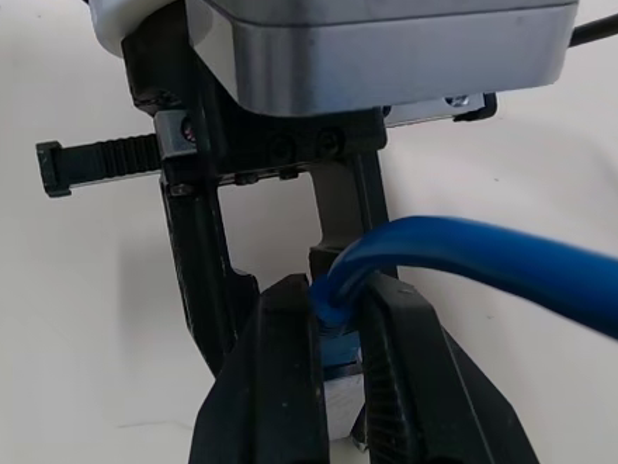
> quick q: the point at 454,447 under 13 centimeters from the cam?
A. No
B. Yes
B
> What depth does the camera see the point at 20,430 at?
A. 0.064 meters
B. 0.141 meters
B
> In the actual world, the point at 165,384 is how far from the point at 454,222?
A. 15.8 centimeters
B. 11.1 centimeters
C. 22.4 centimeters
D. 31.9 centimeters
B
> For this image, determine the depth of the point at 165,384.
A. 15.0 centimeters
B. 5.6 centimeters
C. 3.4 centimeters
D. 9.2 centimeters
A
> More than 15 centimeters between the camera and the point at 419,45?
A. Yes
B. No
B
